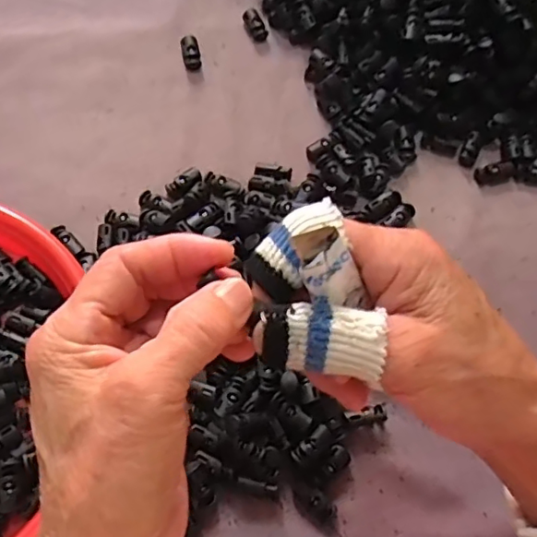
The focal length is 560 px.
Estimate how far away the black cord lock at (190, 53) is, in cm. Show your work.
Opposite edges: (187, 34), (195, 71)
Actual span ≈ 3.1 cm
Span in the image = sqrt((195 - 187)^2 + (71 - 34)^2) = 38 px
Depth = focal length * actual span / span in the image = 560 * 3.1 / 38 = 45.7 cm
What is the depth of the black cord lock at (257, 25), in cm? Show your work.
Opposite edges: (246, 10), (264, 42)
Actual span ≈ 3.0 cm
Span in the image = sqrt((264 - 246)^2 + (42 - 10)^2) = 37 px
Depth = focal length * actual span / span in the image = 560 * 3.0 / 37 = 45.4 cm
